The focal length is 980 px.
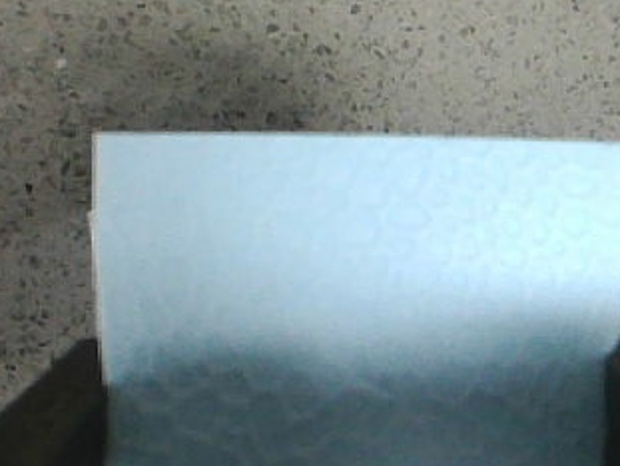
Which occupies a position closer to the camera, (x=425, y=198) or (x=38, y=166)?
(x=425, y=198)

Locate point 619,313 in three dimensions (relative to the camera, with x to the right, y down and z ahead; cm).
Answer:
(3.5, 0.9, 10.9)

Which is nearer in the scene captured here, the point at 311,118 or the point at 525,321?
the point at 525,321

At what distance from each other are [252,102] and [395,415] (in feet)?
0.499

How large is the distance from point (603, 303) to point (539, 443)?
17 millimetres

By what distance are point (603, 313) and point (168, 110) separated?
15.3 centimetres

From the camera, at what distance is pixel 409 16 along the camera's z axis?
0.866 feet

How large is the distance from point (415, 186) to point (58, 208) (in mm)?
143

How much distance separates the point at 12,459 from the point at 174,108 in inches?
6.38

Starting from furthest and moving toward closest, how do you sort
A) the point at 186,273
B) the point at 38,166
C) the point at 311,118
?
the point at 311,118 → the point at 38,166 → the point at 186,273

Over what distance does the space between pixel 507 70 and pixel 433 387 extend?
182mm

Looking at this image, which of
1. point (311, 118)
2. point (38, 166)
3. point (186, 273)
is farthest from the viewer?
point (311, 118)

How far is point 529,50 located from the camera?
0.276 metres

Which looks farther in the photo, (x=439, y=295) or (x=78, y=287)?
(x=78, y=287)

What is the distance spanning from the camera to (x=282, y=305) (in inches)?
4.15

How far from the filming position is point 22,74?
23.0 cm

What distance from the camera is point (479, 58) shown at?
10.65 inches

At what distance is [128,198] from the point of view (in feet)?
0.338

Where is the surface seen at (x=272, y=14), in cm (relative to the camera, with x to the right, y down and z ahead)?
(-1.0, -5.7, 25.1)

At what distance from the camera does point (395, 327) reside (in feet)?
0.350

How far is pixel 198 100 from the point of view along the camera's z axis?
24.3cm

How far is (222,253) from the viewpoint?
0.104 meters

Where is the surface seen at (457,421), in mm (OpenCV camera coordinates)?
(16, 21, 108)
